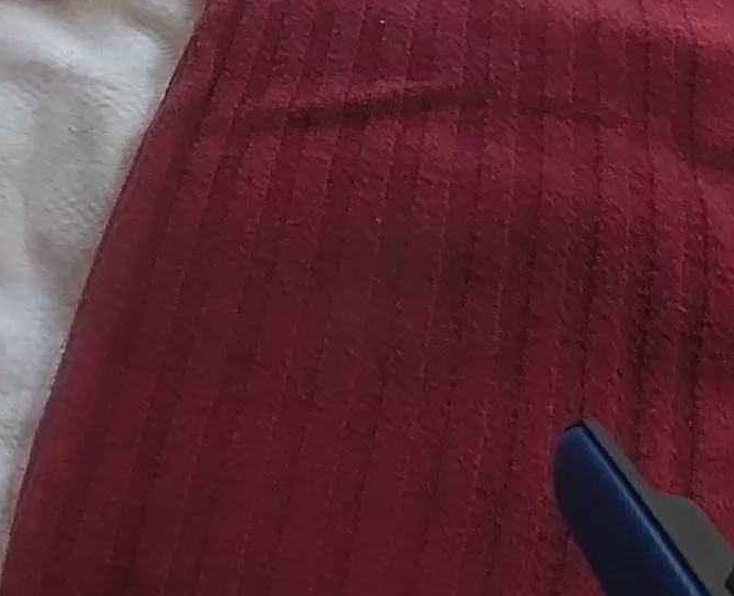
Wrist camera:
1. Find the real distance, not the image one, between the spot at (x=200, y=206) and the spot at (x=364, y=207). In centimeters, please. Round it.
~6 cm
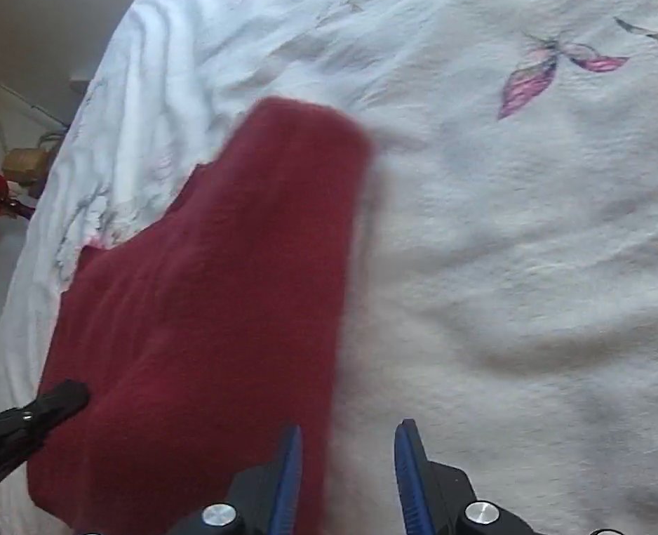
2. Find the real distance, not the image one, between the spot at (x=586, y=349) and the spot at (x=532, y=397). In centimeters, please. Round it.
~3 cm
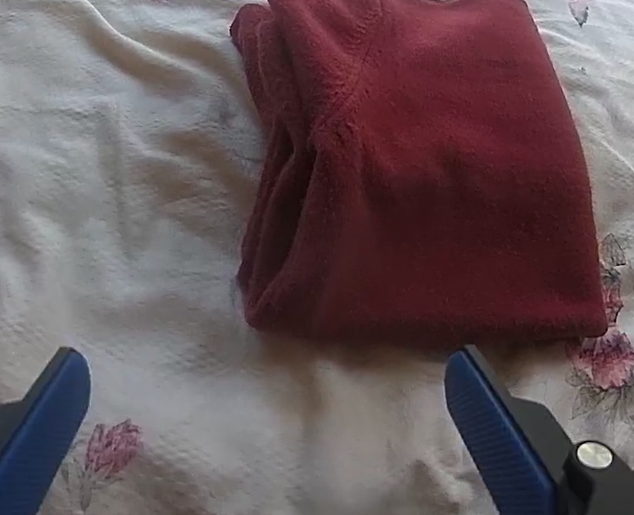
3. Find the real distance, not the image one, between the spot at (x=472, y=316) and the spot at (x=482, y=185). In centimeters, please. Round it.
~8 cm
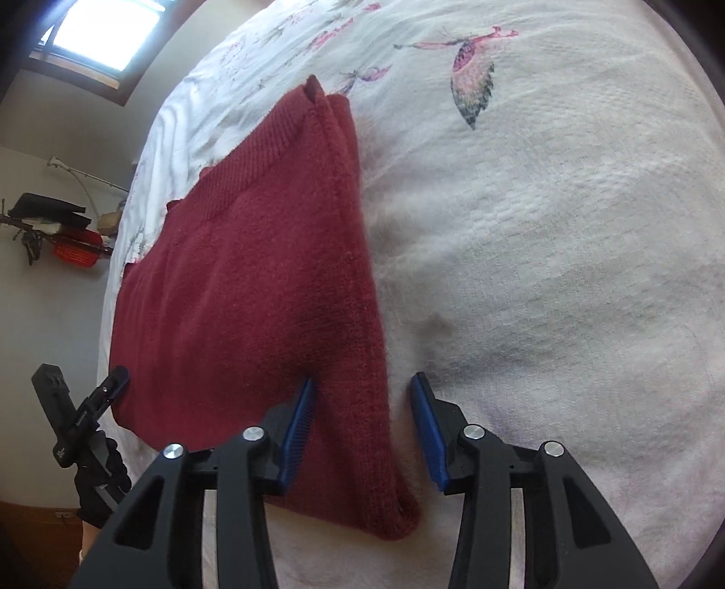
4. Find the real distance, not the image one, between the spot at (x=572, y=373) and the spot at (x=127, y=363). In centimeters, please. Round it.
~46 cm
